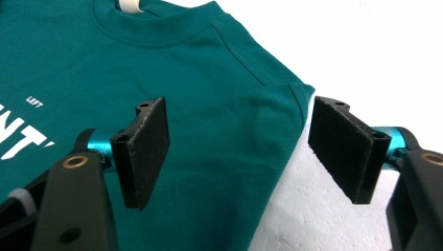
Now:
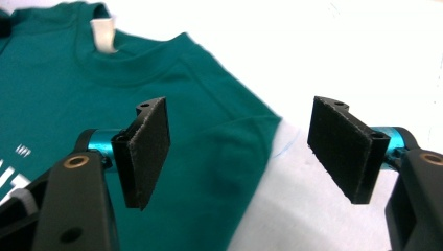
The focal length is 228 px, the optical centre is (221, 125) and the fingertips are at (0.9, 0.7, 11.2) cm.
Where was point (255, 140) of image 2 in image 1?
[292, 106]
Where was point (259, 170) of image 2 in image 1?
[297, 135]
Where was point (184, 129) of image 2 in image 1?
[215, 92]
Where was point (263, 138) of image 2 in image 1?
[300, 105]
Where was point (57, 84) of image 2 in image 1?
[74, 39]
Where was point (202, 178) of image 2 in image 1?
[236, 138]
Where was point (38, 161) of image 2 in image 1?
[51, 114]
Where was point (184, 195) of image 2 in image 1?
[217, 154]
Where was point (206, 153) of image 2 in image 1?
[240, 115]
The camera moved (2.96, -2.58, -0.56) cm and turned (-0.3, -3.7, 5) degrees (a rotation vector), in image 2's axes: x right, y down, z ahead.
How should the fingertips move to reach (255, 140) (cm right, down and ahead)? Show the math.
Match in image 1: (292, 106)
Lens distortion: small
Corrected for the turn = (292, 106) rotated by (0.3, 3.7, -5) degrees = (306, 97)
Disparity in x = 306 - 255 = 51 px
Pixels from centre = 306 - 221 = 85 px
Depth = (focal length * move right - pixels from centre * move ahead) / disparity = (228 * 2.96 - 85 * (-0.56)) / 51 = (674.88 - (-47.6)) / 51 = 722.48 / 51 = 14.2 cm
Right of the camera = (x - centre x) * depth / focal length = (255 - 221) * 14.2 / 228 = 2.1 cm
Down from the camera = (y - centre y) * depth / focal length = (140 - 125) * 14.2 / 228 = 0.9 cm
From the fingertips = (right, down, depth) - fingertips = (2.1, 0.9, 14.2) - (0.9, 0.7, 11.2) = (1.2, 0.2, 3.0) cm
Between the fingers? no
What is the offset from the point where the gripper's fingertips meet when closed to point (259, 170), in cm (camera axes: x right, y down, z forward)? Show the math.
Match in image 1: (297, 135)
Lens distortion: small
Corrected for the turn = (297, 135) rotated by (0.3, 3.7, -5) degrees = (314, 127)
Disparity in x = 314 - 259 = 55 px
Pixels from centre = 314 - 221 = 93 px
Depth = (focal length * move right - pixels from centre * move ahead) / disparity = (228 * 2.96 - 93 * (-0.56)) / 55 = (674.88 - (-52.08)) / 55 = 726.96 / 55 = 13.2 cm
Right of the camera = (x - centre x) * depth / focal length = (259 - 221) * 13.2 / 228 = 2.2 cm
Down from the camera = (y - centre y) * depth / focal length = (170 - 125) * 13.2 / 228 = 2.6 cm
From the fingertips = (right, down, depth) - fingertips = (2.2, 2.6, 13.2) - (0.9, 0.7, 11.2) = (1.3, 1.9, 2.0) cm
Between the fingers? no
